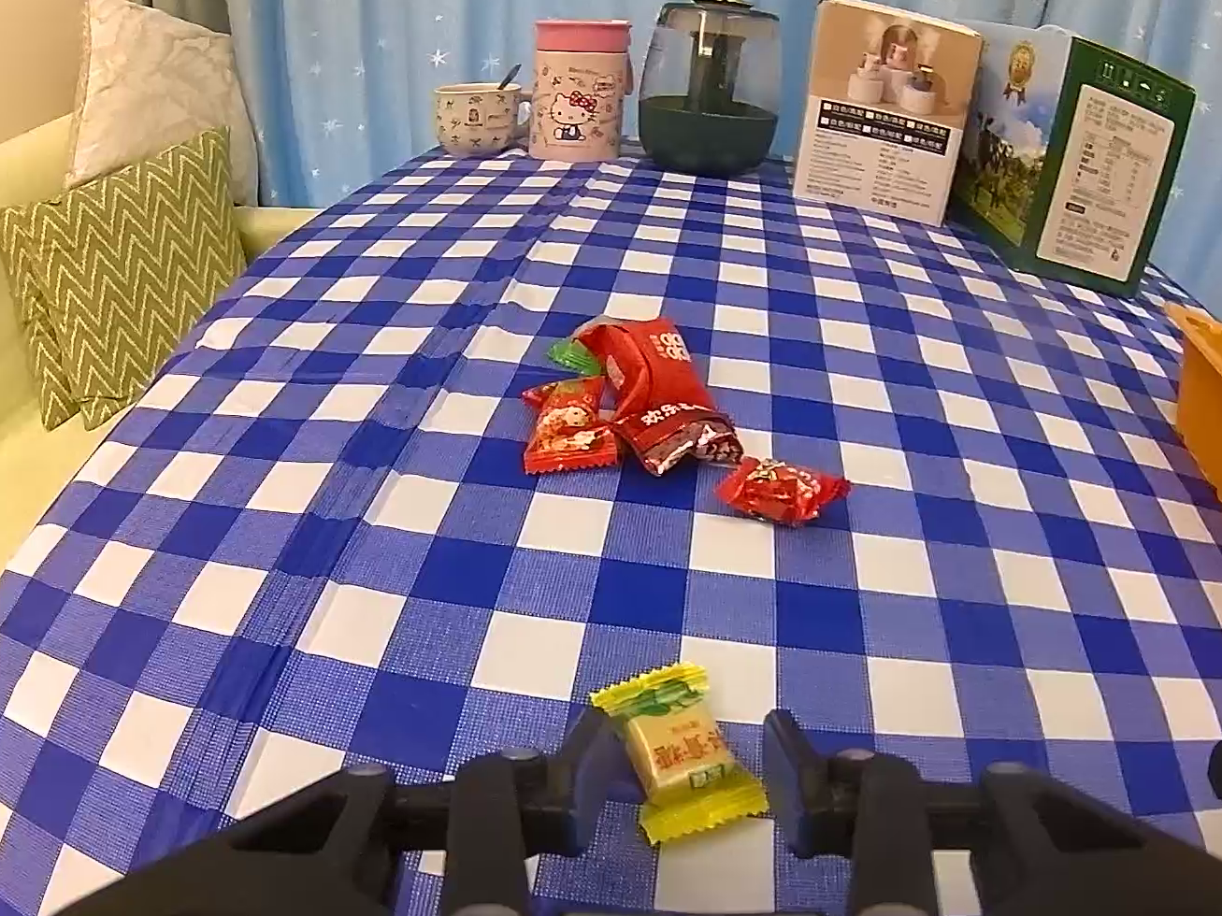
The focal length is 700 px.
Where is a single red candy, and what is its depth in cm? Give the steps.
Location: (780, 490)
Edge pixels: (725, 478), (829, 505)
Apparent size = √((829 − 725)² + (505 − 478)²) = 107 px
True size ≈ 3.6 cm
Distance from the camera = focal length × true size / apparent size = 700 × 3.6 / 107 = 23.6 cm
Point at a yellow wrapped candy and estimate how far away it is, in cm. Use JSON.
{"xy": [679, 753], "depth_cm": 16.3}
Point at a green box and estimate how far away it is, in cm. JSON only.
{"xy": [1084, 158], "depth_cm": 39.7}
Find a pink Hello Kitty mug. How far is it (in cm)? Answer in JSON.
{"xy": [578, 90], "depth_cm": 50.7}
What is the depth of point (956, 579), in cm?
23.0
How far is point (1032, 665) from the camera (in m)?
0.205
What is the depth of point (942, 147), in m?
0.476
